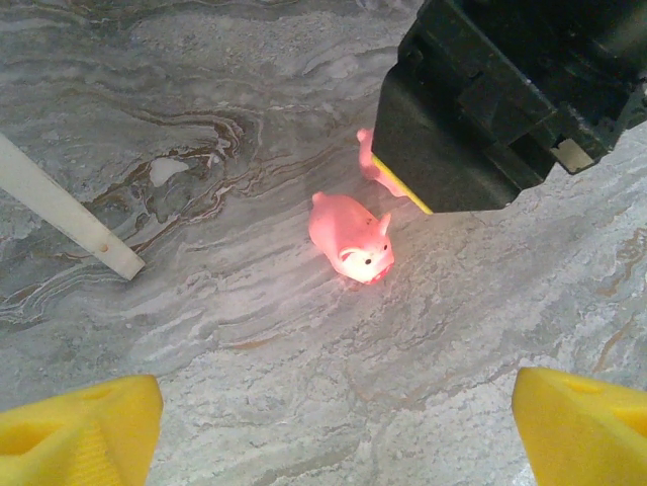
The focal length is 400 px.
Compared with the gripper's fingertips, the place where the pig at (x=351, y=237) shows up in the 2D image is higher.
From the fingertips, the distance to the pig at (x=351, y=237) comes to 0.099 meters.
